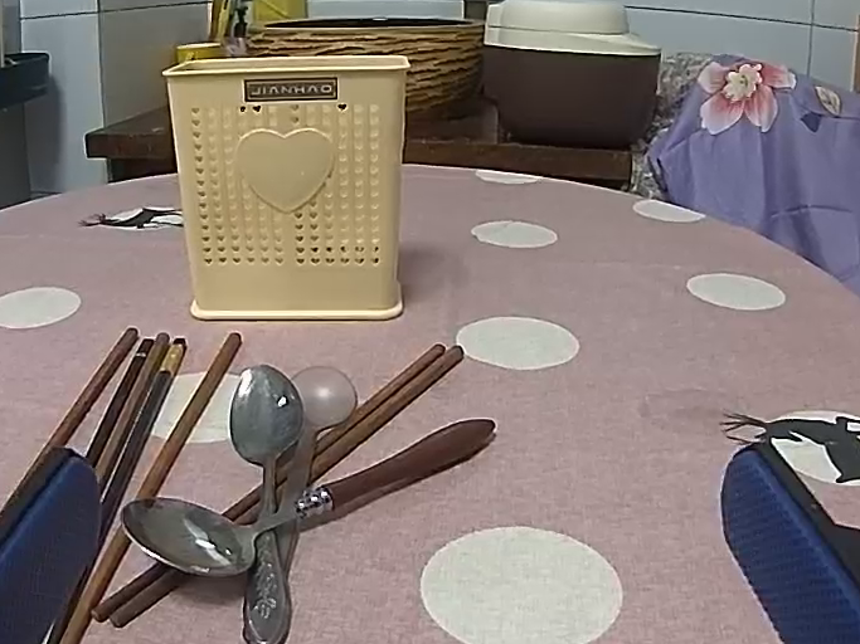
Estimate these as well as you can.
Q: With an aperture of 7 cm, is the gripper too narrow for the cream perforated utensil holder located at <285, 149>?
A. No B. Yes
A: B
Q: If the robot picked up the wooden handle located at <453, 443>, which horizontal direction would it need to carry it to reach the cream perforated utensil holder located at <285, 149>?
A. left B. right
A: A
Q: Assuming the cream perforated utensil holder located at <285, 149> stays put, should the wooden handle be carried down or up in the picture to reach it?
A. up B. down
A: A
